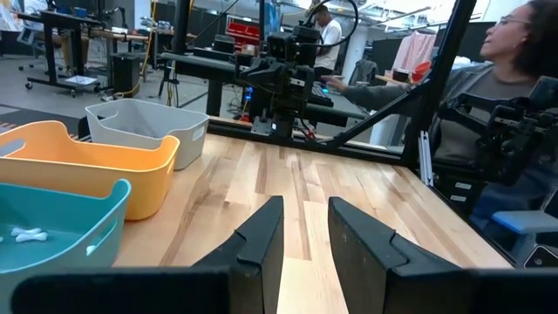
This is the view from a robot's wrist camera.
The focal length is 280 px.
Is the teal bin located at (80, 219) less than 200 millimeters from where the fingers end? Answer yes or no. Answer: No
